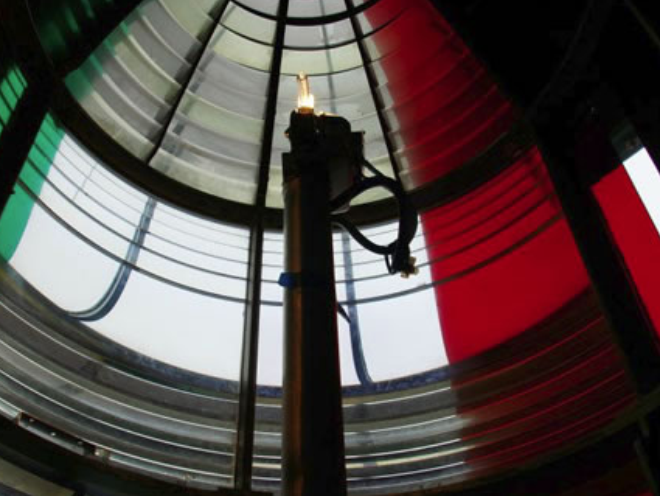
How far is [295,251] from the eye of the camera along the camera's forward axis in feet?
10.3

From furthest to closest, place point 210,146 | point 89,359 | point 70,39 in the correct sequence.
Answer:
1. point 210,146
2. point 70,39
3. point 89,359

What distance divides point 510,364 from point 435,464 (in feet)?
2.54

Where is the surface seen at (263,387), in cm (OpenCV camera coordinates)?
(-42, 88, 437)

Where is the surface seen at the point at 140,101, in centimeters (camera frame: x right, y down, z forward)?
(-147, -114, 536)

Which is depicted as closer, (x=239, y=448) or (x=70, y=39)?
(x=239, y=448)

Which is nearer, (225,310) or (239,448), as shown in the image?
(239,448)

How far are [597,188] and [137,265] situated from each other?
3047 mm

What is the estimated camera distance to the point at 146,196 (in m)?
5.22

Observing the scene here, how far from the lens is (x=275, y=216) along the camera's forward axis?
556 cm

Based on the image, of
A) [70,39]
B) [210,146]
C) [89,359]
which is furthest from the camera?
[210,146]

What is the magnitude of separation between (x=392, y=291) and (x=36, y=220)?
2.52 metres

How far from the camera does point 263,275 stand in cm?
520

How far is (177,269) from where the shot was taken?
16.0 ft

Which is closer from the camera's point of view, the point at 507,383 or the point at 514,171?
the point at 507,383

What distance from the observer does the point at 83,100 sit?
489cm

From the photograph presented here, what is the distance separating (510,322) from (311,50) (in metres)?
3.20

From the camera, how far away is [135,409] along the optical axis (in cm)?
384

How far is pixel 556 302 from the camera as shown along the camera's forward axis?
447cm

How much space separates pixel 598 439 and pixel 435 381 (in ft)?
3.65

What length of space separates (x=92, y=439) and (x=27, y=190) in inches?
61.8

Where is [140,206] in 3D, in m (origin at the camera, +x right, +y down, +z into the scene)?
(-1.41, -0.31, 5.11)

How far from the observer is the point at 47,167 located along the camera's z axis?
4.40m
